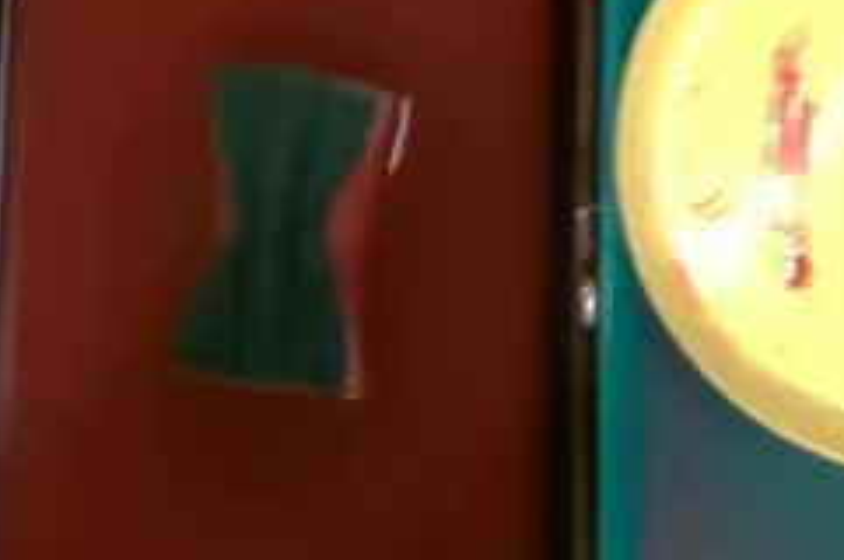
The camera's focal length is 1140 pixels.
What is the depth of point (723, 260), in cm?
34.6
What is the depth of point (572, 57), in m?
0.350
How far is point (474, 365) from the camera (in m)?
0.344
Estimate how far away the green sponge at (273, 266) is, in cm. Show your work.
Actual span ≈ 8.9 cm
Endpoints: (260, 382), (297, 69)
Span in pixels = sqrt((297 - 260)^2 + (382 - 69)^2) = 315 px
Distance = focal length * actual span / span in pixels = 1140 * 8.9 / 315 = 32.2 cm
